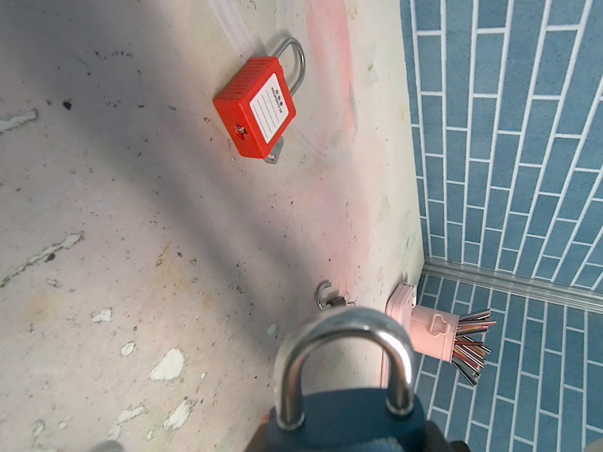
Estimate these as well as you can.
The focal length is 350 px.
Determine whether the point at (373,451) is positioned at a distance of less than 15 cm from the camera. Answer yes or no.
Yes.

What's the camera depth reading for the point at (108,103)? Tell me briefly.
Approximately 16.4 cm.

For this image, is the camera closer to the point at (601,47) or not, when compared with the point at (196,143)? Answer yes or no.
No.

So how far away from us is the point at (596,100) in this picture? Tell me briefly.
Roughly 43.9 cm from the viewpoint.

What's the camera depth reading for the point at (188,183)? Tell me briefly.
Looks like 20.4 cm.

